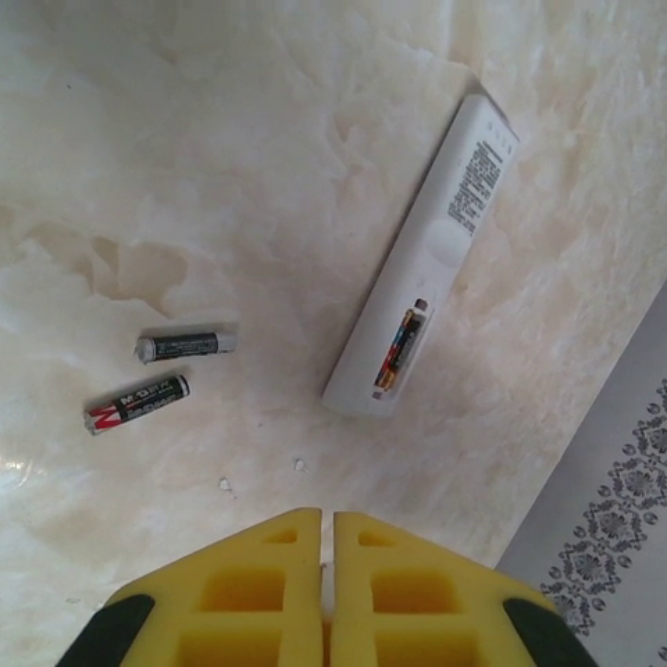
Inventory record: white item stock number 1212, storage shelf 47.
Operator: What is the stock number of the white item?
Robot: Stock number 1212
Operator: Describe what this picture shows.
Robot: A white remote control with its battery compartment open lies on a cream marbled surface near two loose batteries, with yellow gripper fingers at the bottom edge.
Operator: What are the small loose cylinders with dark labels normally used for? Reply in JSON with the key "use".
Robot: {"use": "powering small electronic devices"}
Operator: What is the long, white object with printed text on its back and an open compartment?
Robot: It is a remote control lying face down.
Operator: What's the distance from my viewpoint to the white remote control at 435,263?
Robot: ~296 mm.
